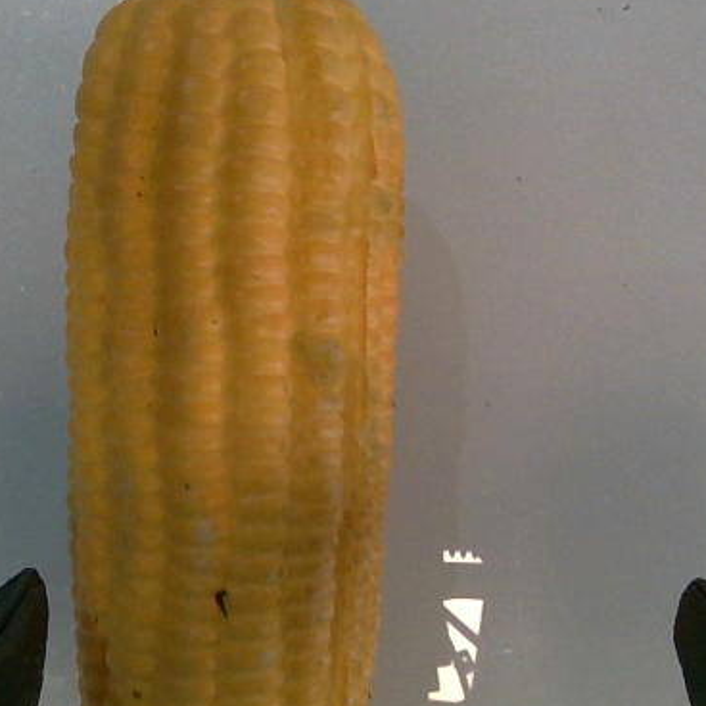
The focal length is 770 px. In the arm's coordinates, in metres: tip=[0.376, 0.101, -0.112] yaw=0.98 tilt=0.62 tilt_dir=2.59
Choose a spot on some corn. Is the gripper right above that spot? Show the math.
Corn: at (231, 442)
Spot straight below the gripper: (356, 598)
Error right in the picture: about -0.017 m
Error up in the picture: about 0.021 m
Picture right, in the arm's axes = (cos(yaw), sin(yaw)) = (cos(0.98), sin(0.98)) = (0.557, 0.830)
Picture up, in the arm's axes = (-sin(yaw), cos(yaw)) = (-0.830, 0.557)
Move = error right * picture right + error up * picture up = -0.017 * (0.557, 0.830) + 0.021 * (-0.830, 0.557) = (-0.027, -0.002) m
Target = tip + move = (0.376, 0.101) + (-0.027, -0.002) = (0.349, 0.099) m
Length of the move = sqrt((-0.027)^2 + (-0.002)^2) = 0.027 m
Lined up (within 0.02 m)? 0.027 >= 0.02, so no
